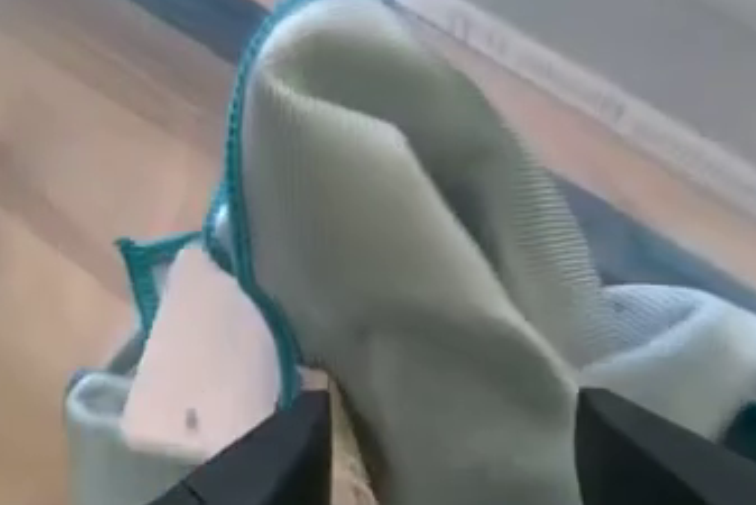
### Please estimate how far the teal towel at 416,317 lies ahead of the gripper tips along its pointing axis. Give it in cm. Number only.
1.8

